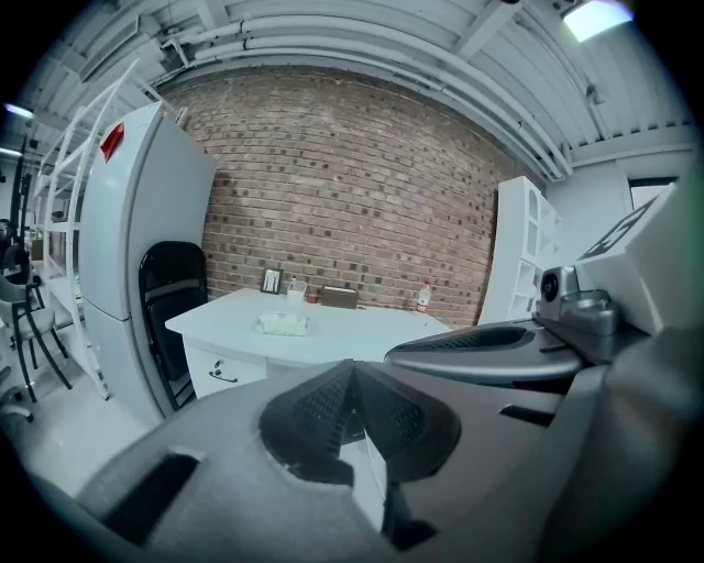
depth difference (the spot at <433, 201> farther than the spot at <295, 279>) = 142 mm
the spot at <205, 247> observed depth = 852 mm
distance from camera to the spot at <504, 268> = 1015 mm
